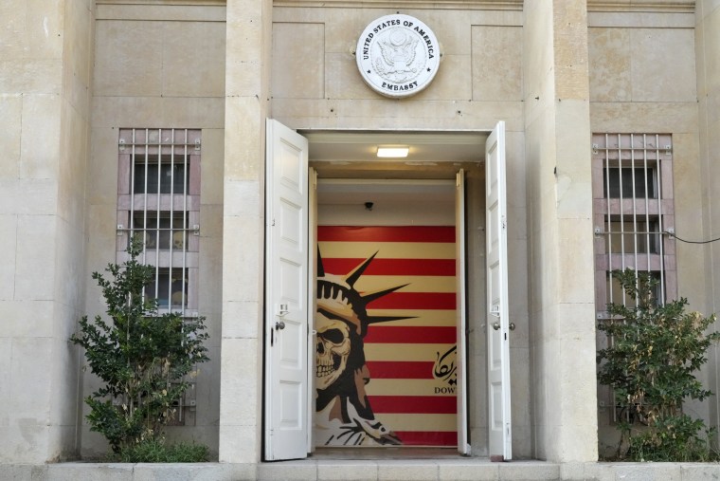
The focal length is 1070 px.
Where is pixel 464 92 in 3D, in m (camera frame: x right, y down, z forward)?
(1.01, -1.42, 10.33)

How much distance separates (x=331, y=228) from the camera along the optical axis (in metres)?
13.9

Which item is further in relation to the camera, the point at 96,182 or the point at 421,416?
the point at 421,416

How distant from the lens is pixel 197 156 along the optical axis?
33.6 ft

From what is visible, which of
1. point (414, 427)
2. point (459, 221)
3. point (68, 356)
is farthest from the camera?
point (414, 427)

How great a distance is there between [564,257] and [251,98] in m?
3.00

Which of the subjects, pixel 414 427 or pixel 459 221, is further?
pixel 414 427

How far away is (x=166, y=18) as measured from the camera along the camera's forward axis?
1038cm

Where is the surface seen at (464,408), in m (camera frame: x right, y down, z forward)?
(1.05, 1.68, 10.78)

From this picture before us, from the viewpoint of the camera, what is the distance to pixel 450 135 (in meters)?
10.3

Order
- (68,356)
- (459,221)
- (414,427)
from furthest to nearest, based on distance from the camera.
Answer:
(414,427), (459,221), (68,356)

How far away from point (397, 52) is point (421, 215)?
3977mm

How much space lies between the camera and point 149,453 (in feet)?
28.9

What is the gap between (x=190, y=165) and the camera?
10219 mm

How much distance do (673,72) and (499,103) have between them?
5.66 ft

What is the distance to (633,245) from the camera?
10.3m

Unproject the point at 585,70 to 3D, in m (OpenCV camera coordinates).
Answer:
(1.95, -1.46, 9.28)

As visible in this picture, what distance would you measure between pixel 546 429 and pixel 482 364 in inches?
69.3

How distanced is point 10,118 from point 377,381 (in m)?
6.07

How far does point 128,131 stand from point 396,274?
15.6 ft

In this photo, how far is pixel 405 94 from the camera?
10203mm

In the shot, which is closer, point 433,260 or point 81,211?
point 81,211

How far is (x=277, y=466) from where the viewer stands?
8766mm
